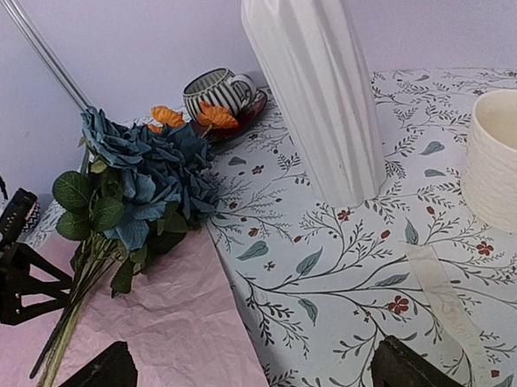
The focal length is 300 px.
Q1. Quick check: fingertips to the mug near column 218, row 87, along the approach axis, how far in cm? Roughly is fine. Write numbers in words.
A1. Forty centimetres.

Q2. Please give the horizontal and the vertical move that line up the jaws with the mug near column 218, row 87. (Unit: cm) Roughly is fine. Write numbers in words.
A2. Five centimetres left and seven centimetres up.

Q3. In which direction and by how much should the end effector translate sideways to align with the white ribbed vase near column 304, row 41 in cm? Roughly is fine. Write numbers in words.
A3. Three centimetres right.

